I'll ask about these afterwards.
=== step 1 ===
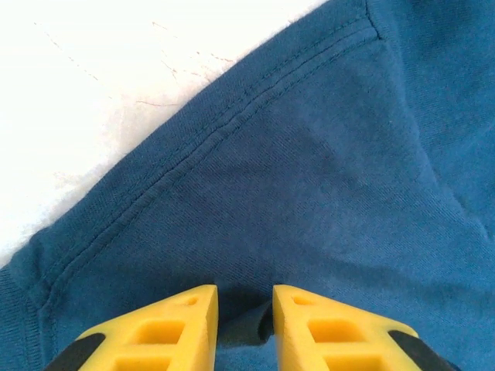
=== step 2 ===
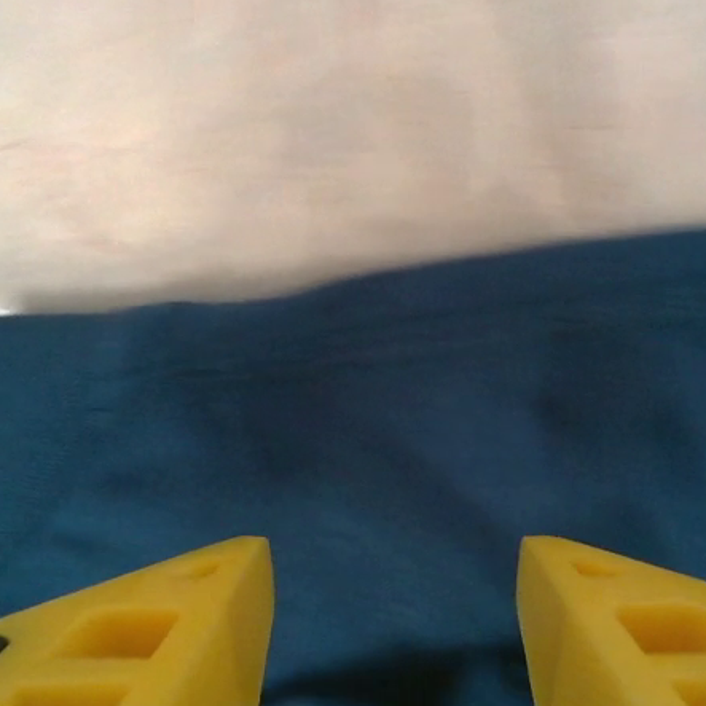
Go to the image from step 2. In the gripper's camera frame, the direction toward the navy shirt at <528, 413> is up.
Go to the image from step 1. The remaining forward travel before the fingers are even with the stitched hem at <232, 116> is 2.4 cm.
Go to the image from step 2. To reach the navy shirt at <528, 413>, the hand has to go right.
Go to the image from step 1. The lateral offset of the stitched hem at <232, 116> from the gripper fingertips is 0.4 cm left.
